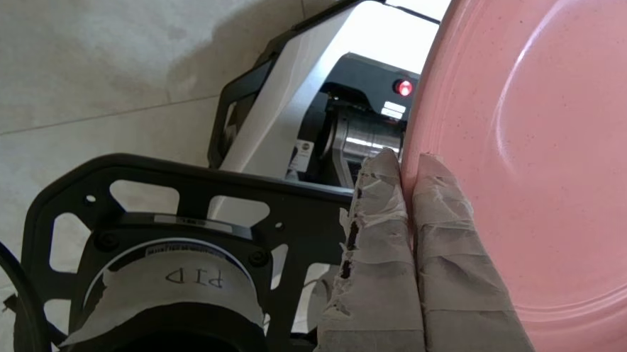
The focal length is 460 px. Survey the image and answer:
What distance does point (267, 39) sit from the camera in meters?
0.951

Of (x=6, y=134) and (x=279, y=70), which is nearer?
(x=279, y=70)

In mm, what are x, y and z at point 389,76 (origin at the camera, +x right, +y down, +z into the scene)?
(134, -170, 786)

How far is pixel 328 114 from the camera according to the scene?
0.844 metres

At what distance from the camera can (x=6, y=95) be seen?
36.52 inches

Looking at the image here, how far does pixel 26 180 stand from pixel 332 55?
0.690m

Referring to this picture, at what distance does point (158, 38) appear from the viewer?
92.1 centimetres

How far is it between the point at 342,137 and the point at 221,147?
0.710 ft

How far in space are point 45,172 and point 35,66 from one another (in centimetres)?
21.4

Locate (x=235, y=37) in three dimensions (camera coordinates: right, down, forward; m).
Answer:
(-0.147, -0.272, 0.941)

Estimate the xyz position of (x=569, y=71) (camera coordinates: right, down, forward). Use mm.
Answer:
(87, -36, 148)

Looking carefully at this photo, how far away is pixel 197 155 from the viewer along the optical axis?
1033mm

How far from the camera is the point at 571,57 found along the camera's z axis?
14.6 centimetres

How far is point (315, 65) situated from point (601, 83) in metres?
0.613

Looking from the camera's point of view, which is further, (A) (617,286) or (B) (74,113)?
(B) (74,113)

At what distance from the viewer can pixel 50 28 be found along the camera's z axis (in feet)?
2.926

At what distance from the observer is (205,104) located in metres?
0.987

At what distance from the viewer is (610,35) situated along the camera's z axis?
0.477ft

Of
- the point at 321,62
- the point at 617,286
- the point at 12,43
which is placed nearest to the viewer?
the point at 617,286

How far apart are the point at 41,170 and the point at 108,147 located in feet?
0.447

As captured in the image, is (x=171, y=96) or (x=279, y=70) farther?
(x=171, y=96)

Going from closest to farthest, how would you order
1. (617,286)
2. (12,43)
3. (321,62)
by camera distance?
(617,286) < (321,62) < (12,43)

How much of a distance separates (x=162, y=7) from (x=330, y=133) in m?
0.389
